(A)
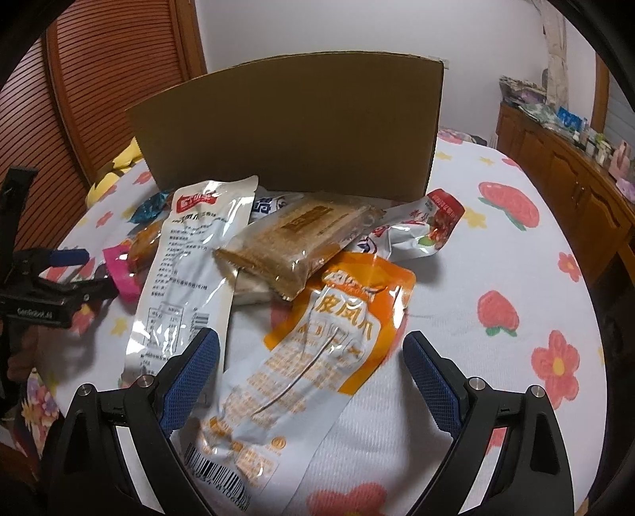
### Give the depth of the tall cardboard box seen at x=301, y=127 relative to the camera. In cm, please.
approx. 16.6 centimeters

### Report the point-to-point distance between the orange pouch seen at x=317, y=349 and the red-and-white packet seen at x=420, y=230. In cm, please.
approx. 10.0 centimeters

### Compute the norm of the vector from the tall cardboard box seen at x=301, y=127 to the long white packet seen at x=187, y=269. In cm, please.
approx. 13.1 centimeters

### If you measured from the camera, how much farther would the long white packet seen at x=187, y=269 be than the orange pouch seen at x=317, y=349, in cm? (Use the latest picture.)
approx. 2.5 centimeters

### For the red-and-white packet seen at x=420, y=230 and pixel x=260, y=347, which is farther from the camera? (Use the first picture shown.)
the red-and-white packet seen at x=420, y=230

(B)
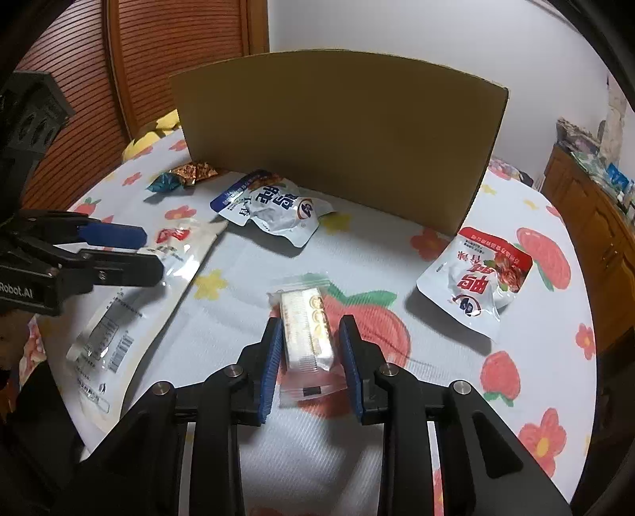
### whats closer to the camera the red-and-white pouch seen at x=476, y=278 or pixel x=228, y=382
pixel x=228, y=382

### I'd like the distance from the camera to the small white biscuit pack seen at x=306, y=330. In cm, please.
approx. 10.9 centimeters

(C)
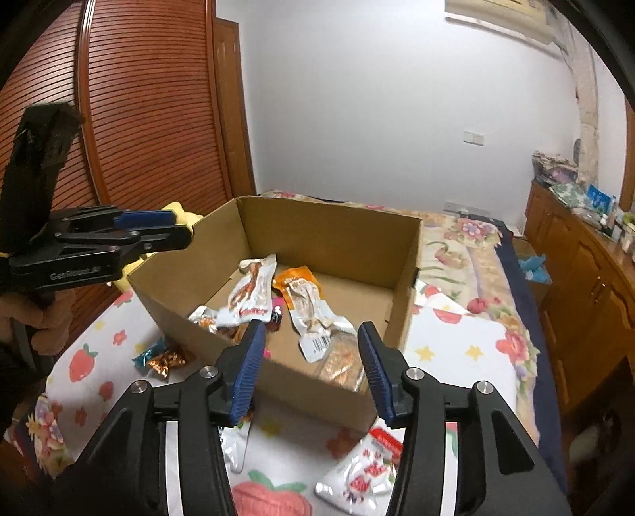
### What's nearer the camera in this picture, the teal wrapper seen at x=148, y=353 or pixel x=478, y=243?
the teal wrapper seen at x=148, y=353

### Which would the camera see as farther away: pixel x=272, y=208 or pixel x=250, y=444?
pixel x=272, y=208

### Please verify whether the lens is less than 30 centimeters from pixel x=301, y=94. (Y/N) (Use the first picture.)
Y

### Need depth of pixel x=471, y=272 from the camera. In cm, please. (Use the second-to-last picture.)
approx. 13.5 centimeters

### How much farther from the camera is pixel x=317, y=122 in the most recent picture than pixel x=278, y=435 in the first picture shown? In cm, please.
171.7 centimeters

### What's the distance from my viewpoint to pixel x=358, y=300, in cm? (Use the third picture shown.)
approx. 35.8 centimeters

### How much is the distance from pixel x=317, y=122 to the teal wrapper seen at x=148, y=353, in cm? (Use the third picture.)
approx. 203.1 centimeters

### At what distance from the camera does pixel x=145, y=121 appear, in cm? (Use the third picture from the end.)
approx. 18.1 centimeters

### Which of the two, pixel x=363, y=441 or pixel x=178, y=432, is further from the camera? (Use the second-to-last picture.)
pixel x=363, y=441

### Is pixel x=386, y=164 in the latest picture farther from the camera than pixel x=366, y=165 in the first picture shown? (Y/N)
Y

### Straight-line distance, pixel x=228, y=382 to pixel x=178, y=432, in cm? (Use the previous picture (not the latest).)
approx. 2.6 centimeters

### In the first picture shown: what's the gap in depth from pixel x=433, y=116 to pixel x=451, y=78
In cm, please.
approx. 113.3 centimeters

